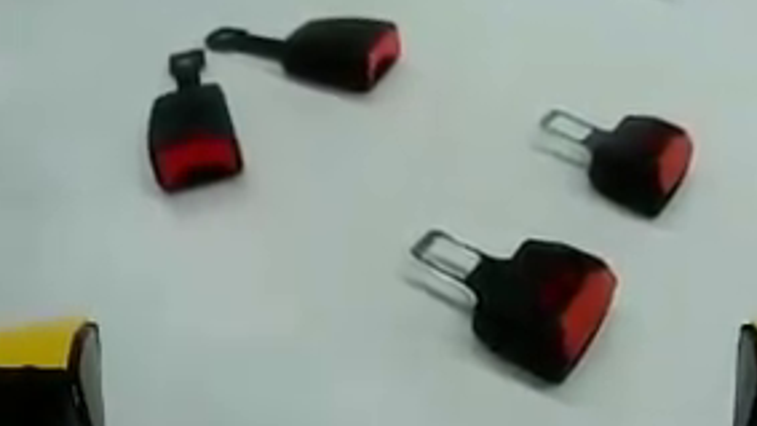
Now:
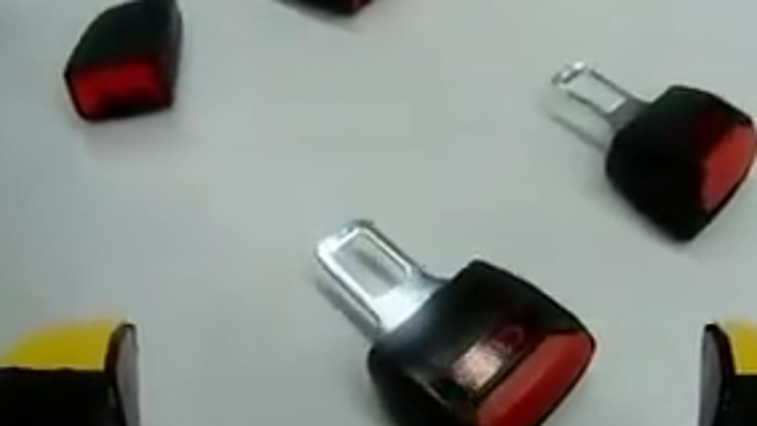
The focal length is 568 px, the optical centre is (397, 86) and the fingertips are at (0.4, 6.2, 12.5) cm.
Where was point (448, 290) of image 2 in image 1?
[517, 258]
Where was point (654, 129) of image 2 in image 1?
[619, 148]
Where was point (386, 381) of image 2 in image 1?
[489, 327]
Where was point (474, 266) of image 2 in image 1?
[527, 244]
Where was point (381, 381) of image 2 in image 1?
[483, 328]
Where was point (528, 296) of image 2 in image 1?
[569, 252]
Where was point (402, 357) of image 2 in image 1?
[501, 302]
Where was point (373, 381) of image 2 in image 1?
[474, 331]
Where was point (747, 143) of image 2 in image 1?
[684, 147]
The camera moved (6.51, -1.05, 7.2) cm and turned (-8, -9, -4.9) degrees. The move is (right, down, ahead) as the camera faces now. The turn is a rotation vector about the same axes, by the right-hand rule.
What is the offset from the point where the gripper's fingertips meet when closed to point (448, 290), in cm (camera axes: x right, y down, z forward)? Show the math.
In image 1: (517, 258)
Lens distortion: small
Without the rotation = (517, 258) rotated by (8, 9, 4.9) degrees = (596, 193)
Parallax in x = 596 - 448 = 148 px
Pixels from centre = 596 - 397 = 199 px
Depth = (focal length · move right - pixels from centre · move ahead) / parallax = (568 · 6.51 - 199 · 7.2) / 148 = (3697.68 - 1432.8) / 148 = 2264.88 / 148 = 15.3 cm
Right of the camera ≈ 1.4 cm
Down from the camera ≈ 5.8 cm
Offset = (right, down, depth) - fingertips = (1.4, 5.8, 15.3) - (0.4, 6.2, 12.5) = (1.0, -0.4, 2.8) cm
If I closed now, would that point be between the fingertips? no
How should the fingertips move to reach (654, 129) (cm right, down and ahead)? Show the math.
In image 1: (619, 148)
Lens distortion: significant, but it mostly cancels in the depth
Without the rotation = (619, 148) rotated by (8, 9, 4.9) degrees = (724, 94)
Parallax in x = 724 - 654 = 70 px
Pixels from centre = 724 - 397 = 327 px
Depth = (focal length · move right - pixels from centre · move ahead) / parallax = (568 · 6.51 - 327 · 7.2) / 70 = (3697.68 - 2354.4) / 70 = 1343.28 / 70 = 19.2 cm
Right of the camera ≈ 9.4 cm
Down from the camera ≈ 1.6 cm
Offset = (right, down, depth) - fingertips = (9.4, 1.6, 19.2) - (0.4, 6.2, 12.5) = (9.0, -4.6, 6.7) cm
If I closed now, would that point be between the fingertips? no
